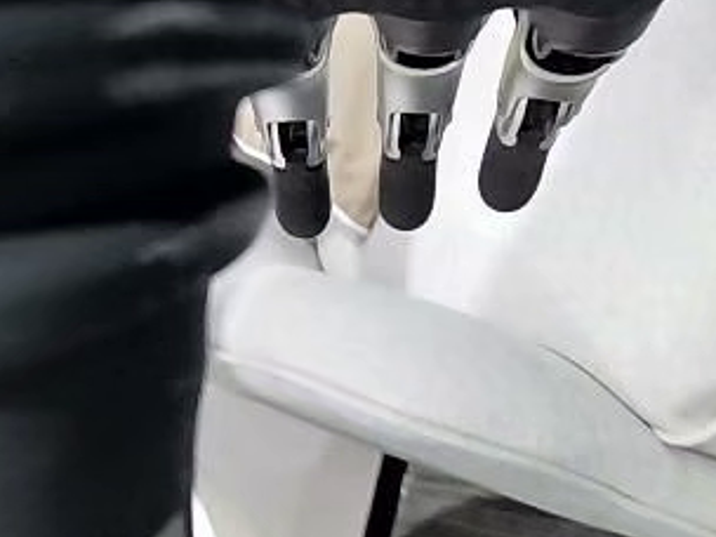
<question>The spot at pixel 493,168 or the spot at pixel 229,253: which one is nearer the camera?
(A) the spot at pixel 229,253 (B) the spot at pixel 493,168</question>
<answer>A</answer>
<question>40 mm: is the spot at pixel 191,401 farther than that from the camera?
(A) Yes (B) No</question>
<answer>A</answer>
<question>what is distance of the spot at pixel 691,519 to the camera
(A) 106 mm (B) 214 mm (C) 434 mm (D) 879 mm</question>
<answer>C</answer>
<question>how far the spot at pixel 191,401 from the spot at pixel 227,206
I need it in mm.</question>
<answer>19 mm</answer>
